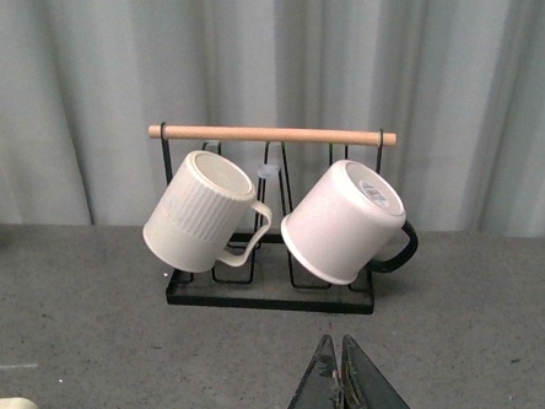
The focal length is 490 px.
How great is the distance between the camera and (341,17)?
580mm

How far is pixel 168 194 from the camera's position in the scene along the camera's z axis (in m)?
0.473

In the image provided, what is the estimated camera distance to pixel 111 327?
499 millimetres

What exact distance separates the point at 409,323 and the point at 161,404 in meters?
0.259

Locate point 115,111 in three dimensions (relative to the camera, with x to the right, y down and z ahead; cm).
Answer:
(-19.1, -11.3, 61.1)

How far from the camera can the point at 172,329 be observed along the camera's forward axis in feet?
1.628

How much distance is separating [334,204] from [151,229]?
182mm

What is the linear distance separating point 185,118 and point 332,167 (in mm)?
233

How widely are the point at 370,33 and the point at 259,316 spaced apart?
338 millimetres

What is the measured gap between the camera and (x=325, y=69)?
62.3 centimetres

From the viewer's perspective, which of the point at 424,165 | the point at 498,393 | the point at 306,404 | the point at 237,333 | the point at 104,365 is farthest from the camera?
the point at 424,165

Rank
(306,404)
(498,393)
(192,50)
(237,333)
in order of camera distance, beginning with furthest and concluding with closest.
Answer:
(192,50), (237,333), (498,393), (306,404)

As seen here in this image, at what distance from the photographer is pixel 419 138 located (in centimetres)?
65.1

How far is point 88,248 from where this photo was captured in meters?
0.633

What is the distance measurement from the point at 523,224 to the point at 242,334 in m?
0.436

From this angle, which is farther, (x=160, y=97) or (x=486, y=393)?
(x=160, y=97)

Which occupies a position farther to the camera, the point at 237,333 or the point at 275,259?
the point at 275,259

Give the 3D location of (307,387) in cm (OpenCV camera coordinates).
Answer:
(0.6, 3.0, 7.9)

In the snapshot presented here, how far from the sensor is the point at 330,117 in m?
0.644

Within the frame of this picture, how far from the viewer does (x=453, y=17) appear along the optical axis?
56.6 cm

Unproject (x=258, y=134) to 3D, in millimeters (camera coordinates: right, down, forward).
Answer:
(-14, -70, 499)

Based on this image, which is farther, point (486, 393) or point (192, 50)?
point (192, 50)

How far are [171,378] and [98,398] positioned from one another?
64 mm
